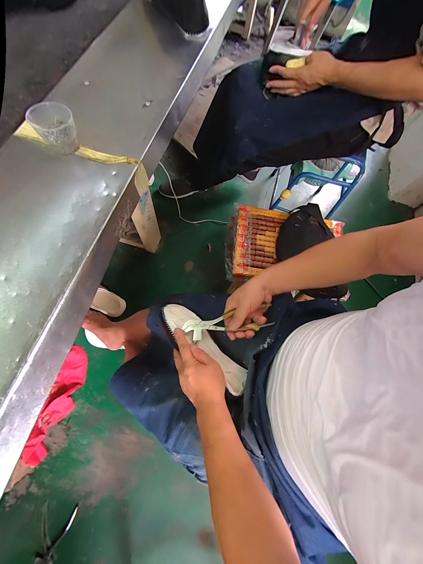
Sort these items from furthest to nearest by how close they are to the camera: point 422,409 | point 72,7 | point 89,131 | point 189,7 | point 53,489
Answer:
point 53,489 > point 72,7 > point 189,7 > point 89,131 > point 422,409

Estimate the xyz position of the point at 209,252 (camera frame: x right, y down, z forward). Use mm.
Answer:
(-10, -154, 1065)

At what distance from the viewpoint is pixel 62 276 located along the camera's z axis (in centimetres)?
30.5

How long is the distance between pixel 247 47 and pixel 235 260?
6.959 feet

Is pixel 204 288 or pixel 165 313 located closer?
pixel 165 313

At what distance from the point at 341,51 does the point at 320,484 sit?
1017 millimetres

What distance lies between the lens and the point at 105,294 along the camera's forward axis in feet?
2.948

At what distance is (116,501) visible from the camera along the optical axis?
742 millimetres

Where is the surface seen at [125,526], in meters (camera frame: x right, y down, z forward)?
(-0.304, 0.867, 0.728)

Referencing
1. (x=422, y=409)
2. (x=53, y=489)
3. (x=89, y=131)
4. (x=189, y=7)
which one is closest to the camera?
(x=422, y=409)

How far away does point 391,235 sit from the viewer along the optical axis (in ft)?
1.057

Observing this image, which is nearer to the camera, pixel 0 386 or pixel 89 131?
pixel 0 386

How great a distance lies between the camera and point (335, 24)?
50.30 inches

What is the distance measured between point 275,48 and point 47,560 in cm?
170.1

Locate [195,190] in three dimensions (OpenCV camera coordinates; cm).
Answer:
(-8.4, -48.1, 108.3)

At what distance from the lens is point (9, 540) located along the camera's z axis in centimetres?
69.9

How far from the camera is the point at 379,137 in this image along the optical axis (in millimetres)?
625

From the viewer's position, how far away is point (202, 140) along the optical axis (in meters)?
0.901

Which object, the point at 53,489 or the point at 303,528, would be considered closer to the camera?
the point at 303,528

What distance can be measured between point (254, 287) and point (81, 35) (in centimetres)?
78.7

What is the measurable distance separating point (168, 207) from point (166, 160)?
1.060 feet

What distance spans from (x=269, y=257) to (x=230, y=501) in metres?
0.518

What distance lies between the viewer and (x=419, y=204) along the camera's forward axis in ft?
3.842
